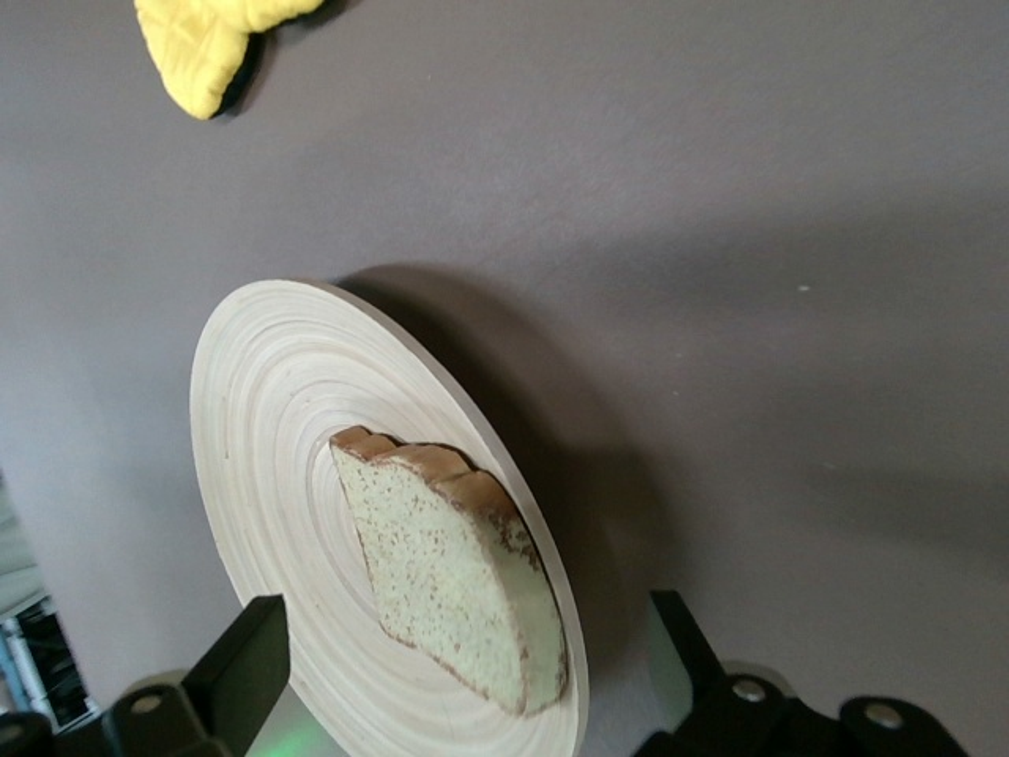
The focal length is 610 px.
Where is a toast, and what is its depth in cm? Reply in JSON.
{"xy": [450, 576], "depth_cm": 25.6}
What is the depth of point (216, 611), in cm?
58.7
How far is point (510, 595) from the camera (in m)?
0.222
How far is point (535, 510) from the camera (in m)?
0.226
